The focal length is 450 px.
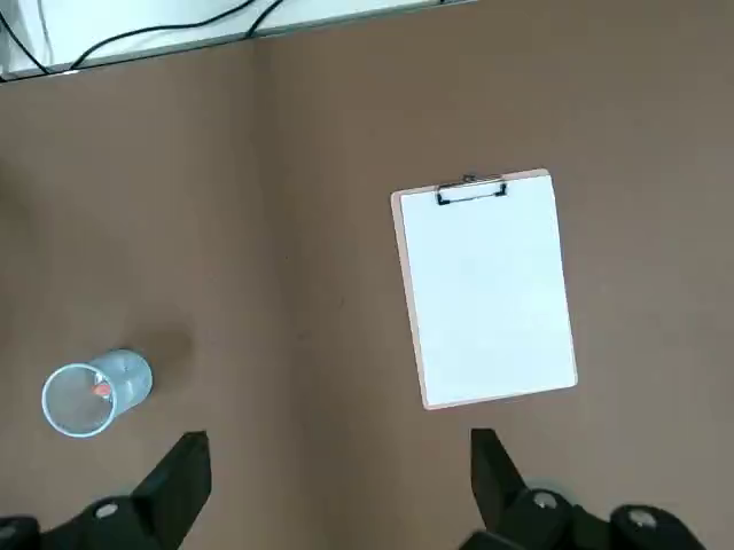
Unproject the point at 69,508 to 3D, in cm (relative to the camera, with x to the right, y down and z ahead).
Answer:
(-42.8, 33.2, 63.1)

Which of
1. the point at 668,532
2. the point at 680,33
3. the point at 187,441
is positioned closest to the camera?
the point at 668,532

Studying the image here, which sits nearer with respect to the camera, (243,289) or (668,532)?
(668,532)

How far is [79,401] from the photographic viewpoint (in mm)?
564

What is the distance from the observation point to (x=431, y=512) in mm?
634

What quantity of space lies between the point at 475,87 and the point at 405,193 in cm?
17.6

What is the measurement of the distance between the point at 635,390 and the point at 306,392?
18.47 inches

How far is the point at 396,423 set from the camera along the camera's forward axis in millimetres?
629

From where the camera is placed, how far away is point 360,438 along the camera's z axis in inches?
24.80

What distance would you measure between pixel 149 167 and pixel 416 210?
0.376 meters

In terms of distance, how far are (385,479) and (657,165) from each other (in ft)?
1.924

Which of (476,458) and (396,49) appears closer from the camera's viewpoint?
(476,458)

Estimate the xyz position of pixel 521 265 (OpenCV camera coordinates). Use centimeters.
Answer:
(21.3, -1.6, 62.0)

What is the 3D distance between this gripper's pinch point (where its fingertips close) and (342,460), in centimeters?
51.9

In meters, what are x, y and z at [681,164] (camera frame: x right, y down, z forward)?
(0.439, -0.158, 0.617)

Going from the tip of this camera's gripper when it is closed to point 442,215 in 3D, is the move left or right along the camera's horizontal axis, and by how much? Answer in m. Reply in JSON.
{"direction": "right", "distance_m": 0.110}

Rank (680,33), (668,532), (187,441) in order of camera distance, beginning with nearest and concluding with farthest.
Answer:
(668,532)
(187,441)
(680,33)

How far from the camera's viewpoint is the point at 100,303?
2.037 feet

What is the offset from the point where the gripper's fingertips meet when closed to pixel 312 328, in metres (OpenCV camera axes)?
(-0.070, 0.017, 0.468)

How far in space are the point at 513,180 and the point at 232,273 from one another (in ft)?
1.351

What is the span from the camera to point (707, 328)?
2.055ft

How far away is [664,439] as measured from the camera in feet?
2.074

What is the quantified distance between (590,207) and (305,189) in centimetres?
39.8

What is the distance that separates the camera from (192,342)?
62.4 centimetres

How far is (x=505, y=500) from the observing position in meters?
0.104

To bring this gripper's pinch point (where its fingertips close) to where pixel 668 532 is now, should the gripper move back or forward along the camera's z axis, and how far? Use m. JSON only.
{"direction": "back", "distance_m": 0.071}

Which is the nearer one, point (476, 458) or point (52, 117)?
point (476, 458)
